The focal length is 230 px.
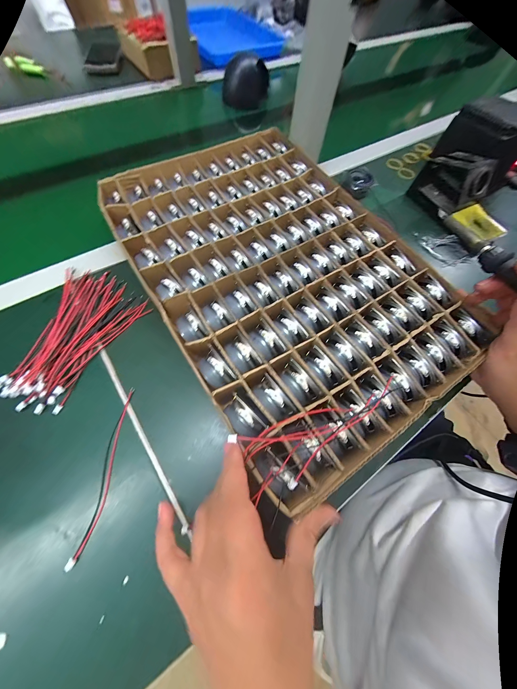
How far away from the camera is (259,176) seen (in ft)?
1.15

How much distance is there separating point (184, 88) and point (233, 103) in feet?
0.36

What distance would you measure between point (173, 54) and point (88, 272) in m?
0.56

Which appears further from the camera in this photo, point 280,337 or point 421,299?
point 421,299

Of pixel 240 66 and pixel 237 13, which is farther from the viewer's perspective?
pixel 237 13

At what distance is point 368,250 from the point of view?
11.83 inches

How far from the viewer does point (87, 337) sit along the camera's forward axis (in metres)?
0.28

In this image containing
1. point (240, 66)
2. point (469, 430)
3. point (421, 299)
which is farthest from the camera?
point (469, 430)

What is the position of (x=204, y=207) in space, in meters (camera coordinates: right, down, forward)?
(-0.071, -0.181, 0.310)

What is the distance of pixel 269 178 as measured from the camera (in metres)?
0.34

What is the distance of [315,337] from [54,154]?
112.1 centimetres

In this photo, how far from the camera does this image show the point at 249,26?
65.9cm

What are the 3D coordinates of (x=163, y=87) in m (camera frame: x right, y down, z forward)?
(-0.221, -0.599, 0.546)

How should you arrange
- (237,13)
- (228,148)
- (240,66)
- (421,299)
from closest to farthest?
(421,299)
(228,148)
(240,66)
(237,13)

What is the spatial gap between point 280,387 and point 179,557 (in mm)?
150

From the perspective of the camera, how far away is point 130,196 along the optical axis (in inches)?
12.56

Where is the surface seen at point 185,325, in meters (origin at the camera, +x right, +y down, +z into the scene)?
(-0.077, -0.020, 0.248)

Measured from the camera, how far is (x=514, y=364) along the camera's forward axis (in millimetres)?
220

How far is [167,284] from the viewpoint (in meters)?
0.26

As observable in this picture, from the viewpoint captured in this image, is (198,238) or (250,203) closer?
(198,238)

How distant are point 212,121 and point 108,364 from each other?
645mm

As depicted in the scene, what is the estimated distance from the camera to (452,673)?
0.446 feet

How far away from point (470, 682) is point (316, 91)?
600mm
